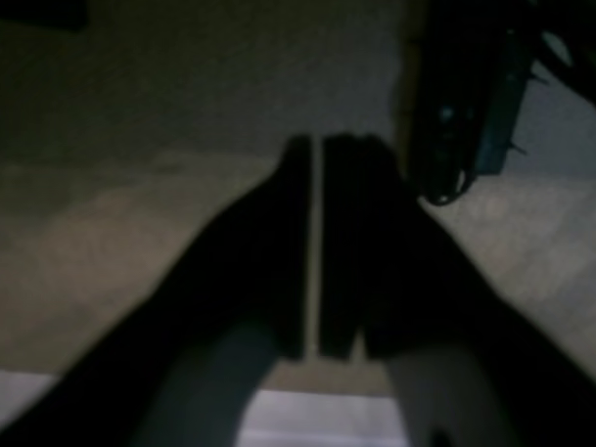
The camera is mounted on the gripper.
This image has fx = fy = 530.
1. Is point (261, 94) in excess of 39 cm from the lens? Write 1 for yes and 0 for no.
1
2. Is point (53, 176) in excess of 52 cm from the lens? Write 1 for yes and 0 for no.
1
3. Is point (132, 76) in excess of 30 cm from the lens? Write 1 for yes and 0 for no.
1
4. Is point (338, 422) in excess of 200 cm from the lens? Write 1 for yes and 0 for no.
0
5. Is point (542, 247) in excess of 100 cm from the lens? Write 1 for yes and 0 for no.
0
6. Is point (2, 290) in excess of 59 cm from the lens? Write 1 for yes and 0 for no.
1
